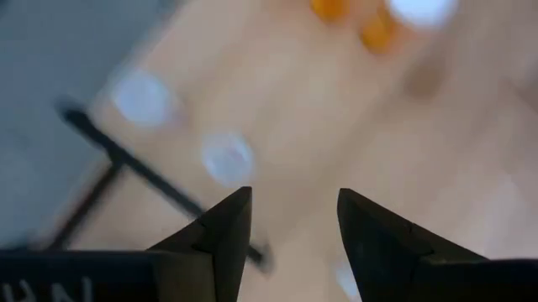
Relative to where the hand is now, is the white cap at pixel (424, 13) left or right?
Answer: Right for the white cap at pixel (424, 13).
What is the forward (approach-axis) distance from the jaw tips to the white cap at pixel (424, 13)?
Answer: Estimated 0.108 meters.
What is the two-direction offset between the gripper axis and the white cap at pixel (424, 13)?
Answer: Shift 0.094 meters right and 0.083 meters up.
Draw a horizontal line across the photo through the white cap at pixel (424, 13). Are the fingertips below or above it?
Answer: In the photo, the fingertips are below the white cap at pixel (424, 13).
